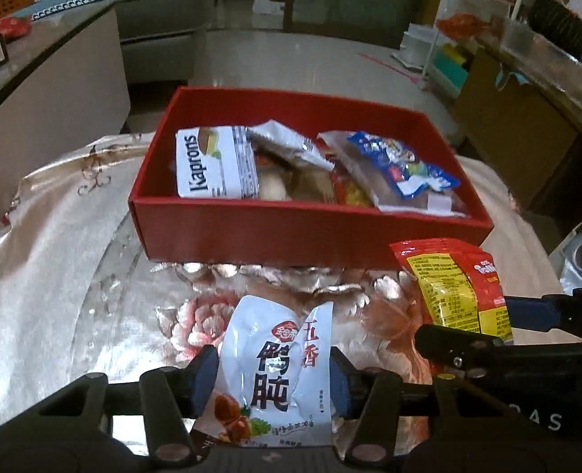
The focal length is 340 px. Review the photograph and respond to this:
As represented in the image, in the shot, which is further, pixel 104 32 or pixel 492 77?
pixel 492 77

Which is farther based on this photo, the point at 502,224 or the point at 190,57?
the point at 190,57

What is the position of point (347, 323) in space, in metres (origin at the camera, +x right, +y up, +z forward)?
(0.044, -0.065, 0.246)

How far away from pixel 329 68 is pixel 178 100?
3.743 feet

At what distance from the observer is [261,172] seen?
265 mm

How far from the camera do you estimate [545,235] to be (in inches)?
23.10

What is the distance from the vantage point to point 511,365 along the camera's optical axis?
3.86 inches

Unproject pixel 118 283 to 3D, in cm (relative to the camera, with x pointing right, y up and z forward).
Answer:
(-13.6, -3.5, 23.7)

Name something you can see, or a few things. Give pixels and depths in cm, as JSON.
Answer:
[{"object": "white pouch", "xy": [274, 376], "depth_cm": 13.3}]

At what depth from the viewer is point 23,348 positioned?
18.6 centimetres

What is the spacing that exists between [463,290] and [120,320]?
9.09 inches

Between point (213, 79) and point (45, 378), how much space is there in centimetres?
111.8

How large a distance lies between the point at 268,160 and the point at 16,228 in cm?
23.8

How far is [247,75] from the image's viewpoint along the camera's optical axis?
3.683ft

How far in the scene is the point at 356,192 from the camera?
0.293m

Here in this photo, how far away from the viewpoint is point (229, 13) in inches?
72.12

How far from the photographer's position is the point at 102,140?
1.115 feet

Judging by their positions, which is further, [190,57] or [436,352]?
[190,57]
